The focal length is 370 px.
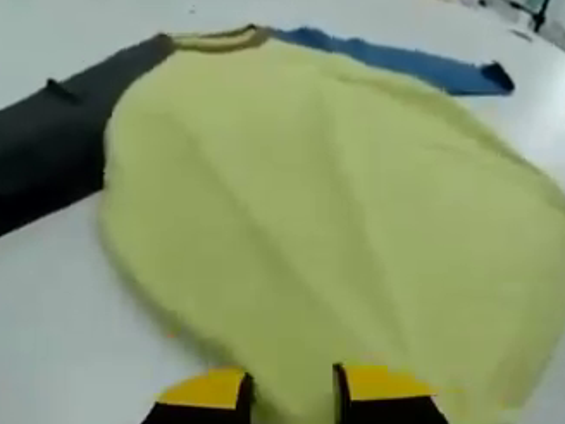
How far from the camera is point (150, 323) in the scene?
14.8cm

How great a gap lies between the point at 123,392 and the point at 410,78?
377mm

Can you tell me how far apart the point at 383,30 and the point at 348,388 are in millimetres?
581

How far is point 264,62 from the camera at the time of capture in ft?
1.11

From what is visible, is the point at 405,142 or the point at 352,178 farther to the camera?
the point at 405,142

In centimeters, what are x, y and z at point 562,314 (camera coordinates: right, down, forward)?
(18.5, 7.0, 18.3)

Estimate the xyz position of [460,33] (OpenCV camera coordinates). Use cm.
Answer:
(41.2, -40.8, 70.1)

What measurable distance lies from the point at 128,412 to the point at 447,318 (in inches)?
6.18

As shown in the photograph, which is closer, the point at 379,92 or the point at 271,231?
the point at 271,231

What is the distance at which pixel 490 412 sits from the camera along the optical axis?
13.5 cm

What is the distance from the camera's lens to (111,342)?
0.14 m

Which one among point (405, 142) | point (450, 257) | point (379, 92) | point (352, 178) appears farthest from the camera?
point (379, 92)

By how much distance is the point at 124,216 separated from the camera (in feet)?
0.58

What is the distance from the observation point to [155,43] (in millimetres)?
333

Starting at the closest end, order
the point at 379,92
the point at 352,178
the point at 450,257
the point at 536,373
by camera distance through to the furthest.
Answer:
the point at 536,373, the point at 450,257, the point at 352,178, the point at 379,92

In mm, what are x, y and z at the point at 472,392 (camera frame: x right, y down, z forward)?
(90, 87, 143)

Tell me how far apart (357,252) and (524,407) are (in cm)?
12.9

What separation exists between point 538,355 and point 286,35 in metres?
0.41

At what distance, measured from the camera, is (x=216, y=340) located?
14.5cm

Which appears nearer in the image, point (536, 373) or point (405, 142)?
point (536, 373)

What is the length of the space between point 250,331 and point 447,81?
1.321 feet

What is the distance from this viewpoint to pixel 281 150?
24.2 centimetres

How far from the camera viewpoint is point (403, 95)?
1.110 ft
